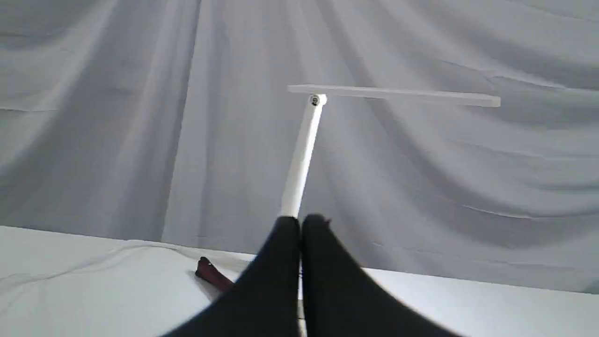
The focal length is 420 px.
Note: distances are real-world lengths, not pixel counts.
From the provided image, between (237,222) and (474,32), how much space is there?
1.092 m

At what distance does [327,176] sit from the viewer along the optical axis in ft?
5.310

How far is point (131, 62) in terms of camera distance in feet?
4.682

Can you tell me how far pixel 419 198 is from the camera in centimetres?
166.1

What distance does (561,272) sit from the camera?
1759 mm

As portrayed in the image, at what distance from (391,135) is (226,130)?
61.9 centimetres

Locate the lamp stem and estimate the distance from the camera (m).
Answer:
(302,154), 0.646 m

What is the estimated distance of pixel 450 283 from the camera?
30.84 inches

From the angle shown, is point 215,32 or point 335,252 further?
point 215,32

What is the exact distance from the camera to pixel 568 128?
1.620 meters

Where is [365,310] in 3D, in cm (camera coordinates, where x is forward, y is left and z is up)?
(6.9, -1.1, -2.7)

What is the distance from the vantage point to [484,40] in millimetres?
1514

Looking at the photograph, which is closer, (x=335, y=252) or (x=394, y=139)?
(x=335, y=252)

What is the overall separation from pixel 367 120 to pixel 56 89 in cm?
109.3

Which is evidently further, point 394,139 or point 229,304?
point 394,139

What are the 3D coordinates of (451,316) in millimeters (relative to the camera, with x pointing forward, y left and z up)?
(684, -252, -277)

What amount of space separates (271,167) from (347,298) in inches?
57.47

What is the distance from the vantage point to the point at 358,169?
5.355 feet
